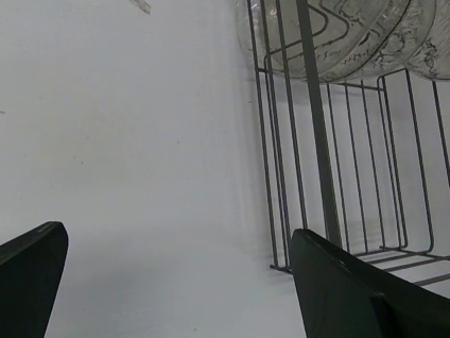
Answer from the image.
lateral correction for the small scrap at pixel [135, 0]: left
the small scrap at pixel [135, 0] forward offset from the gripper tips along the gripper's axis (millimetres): 279
